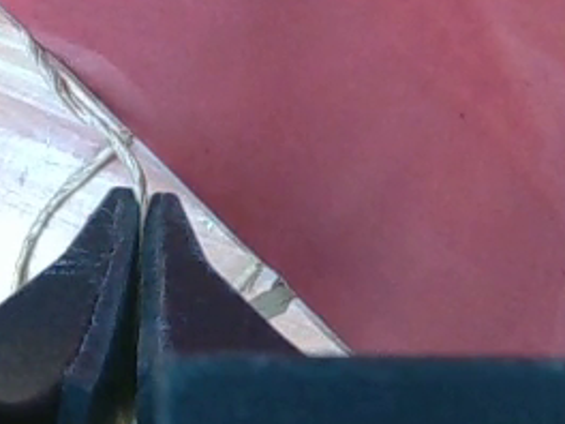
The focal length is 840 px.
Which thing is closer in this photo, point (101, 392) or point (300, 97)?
point (101, 392)

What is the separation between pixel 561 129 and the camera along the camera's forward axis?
0.18m

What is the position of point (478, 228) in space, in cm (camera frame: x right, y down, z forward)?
(3.9, 0.3, 17.5)

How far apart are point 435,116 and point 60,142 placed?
0.655 ft

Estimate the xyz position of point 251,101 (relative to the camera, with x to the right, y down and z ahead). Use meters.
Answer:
(-0.007, -0.023, 0.172)

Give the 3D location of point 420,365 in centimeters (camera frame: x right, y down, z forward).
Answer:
(0.5, 0.6, 3.5)

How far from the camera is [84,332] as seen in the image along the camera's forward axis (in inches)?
3.35

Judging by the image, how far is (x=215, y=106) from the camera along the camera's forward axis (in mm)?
172

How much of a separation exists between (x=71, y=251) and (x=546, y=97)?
0.360 feet

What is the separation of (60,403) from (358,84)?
13.1cm

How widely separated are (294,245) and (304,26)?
0.149ft

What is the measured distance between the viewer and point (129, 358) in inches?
3.07

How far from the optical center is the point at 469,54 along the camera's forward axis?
0.18 metres

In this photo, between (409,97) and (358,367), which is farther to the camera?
(409,97)

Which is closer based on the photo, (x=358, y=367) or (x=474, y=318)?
(x=358, y=367)

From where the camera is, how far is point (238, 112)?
17.2 centimetres

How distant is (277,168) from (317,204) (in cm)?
1.1

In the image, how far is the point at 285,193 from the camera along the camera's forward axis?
0.564 ft

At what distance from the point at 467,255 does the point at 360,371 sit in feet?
0.47

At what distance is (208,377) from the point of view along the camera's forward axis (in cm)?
3.4

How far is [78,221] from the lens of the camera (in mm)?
335
